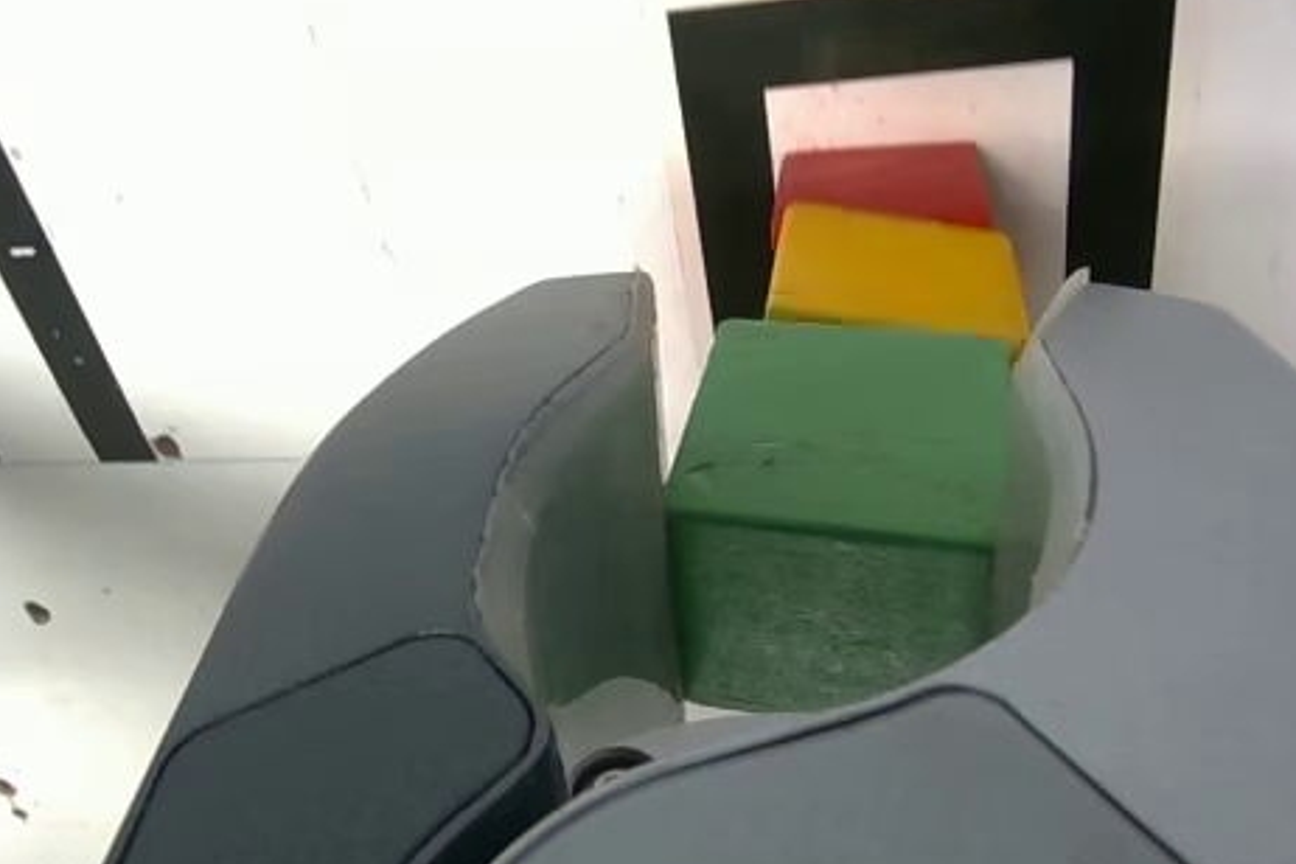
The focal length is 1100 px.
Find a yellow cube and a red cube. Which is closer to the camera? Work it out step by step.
Yellow cube: pixel (845, 265), depth ≈ 18.4 cm
Red cube: pixel (932, 180), depth ≈ 21.8 cm
Depths: 18.4 < 21.8
Closer: yellow cube
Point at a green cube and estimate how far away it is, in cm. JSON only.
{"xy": [840, 467], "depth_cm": 12.5}
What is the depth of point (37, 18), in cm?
24.8
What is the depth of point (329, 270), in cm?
27.1
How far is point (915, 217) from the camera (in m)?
0.210
